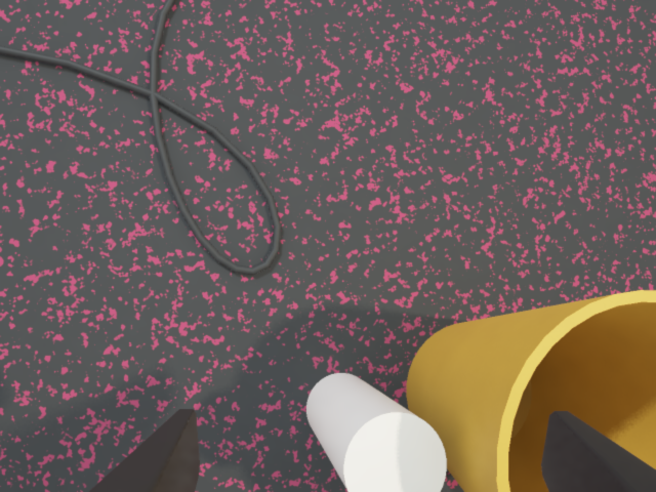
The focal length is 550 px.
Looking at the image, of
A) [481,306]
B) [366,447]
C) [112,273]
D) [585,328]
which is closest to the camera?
[366,447]

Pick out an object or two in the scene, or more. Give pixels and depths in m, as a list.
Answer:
- cylinder (374,438): 0.155 m
- cup (573,377): 0.221 m

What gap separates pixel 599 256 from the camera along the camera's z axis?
0.866 ft

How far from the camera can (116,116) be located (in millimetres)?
233

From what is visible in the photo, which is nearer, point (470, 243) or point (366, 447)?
point (366, 447)

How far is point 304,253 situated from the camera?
0.241m

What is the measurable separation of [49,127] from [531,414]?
0.241 meters

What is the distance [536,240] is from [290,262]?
11.7 cm

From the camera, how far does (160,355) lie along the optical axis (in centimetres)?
22.7

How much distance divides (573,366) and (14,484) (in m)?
0.224

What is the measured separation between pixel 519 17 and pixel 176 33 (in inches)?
6.44

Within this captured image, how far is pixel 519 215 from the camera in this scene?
0.850ft

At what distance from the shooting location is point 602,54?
0.275 m

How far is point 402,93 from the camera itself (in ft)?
0.837

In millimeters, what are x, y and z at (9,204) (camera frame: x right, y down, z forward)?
(-129, -17, 223)

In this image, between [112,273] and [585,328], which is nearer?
[585,328]

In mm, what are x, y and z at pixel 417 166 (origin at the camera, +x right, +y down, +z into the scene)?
(41, -37, 253)

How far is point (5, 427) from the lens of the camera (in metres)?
0.215
